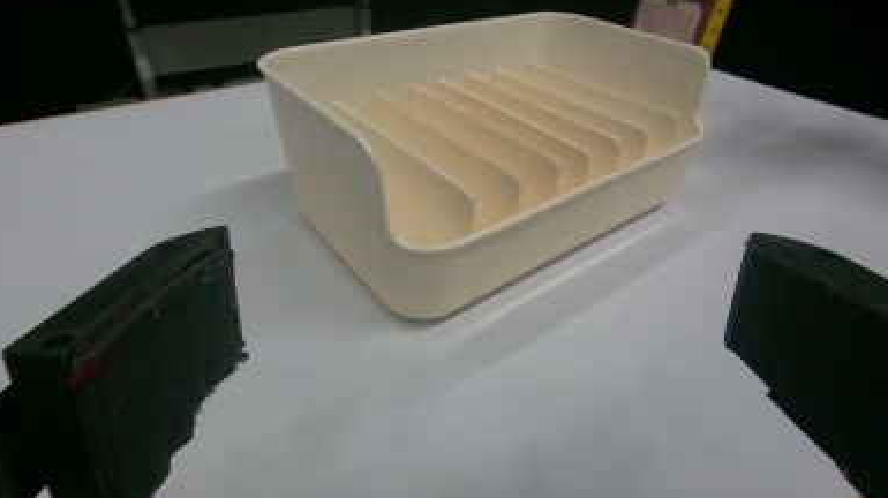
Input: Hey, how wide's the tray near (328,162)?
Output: 23.7 centimeters
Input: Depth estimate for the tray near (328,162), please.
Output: 21.9 centimeters
